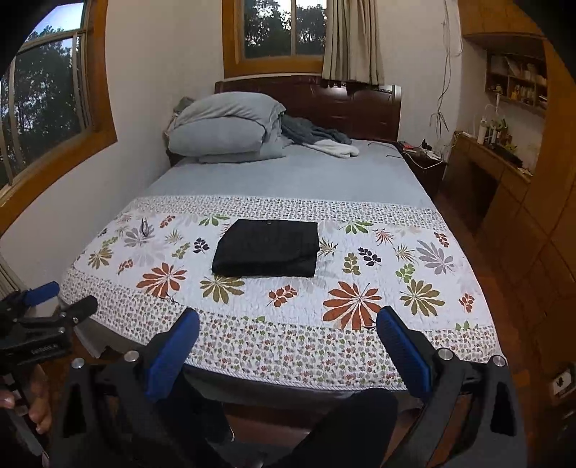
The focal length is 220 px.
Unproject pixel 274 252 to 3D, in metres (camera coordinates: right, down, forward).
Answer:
(-0.041, 0.025, 0.671)

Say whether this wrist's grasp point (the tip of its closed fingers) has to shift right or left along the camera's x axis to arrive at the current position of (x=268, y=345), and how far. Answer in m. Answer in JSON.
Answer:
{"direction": "left", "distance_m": 0.049}

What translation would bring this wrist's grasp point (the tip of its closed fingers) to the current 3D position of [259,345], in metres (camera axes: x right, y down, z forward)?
(-0.071, 0.215, 0.375)

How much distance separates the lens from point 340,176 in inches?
47.66

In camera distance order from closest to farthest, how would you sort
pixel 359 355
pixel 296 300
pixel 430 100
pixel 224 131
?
pixel 359 355, pixel 296 300, pixel 224 131, pixel 430 100

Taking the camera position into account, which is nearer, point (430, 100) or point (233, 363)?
point (233, 363)

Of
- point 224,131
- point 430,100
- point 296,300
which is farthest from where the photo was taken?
point 430,100

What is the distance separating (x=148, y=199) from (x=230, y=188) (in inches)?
19.75

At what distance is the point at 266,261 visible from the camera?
64.7 cm

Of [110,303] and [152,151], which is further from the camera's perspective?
[152,151]

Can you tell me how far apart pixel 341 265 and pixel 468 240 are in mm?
1692

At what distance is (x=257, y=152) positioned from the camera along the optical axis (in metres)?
1.385

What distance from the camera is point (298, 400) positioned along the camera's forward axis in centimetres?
48.4

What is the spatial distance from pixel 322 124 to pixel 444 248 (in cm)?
165.1

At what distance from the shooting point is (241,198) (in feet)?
3.516

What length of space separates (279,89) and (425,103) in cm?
150.6

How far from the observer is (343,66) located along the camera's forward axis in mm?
1449

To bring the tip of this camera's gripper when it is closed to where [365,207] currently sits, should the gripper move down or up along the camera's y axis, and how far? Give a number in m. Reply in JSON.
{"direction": "up", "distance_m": 0.206}

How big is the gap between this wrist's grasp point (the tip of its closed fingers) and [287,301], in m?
0.486

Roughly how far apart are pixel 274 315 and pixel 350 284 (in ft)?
0.797

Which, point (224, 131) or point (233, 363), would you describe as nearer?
point (233, 363)

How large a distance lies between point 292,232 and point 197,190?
2.346 feet

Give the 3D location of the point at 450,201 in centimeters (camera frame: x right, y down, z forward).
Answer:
(182.0, -48.4, 195.2)

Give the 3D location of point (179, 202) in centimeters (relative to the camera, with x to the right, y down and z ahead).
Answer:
(-56.8, -22.1, 105.0)

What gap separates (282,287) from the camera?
0.638m

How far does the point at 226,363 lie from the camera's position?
0.473m

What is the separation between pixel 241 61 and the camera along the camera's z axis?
164.3 centimetres
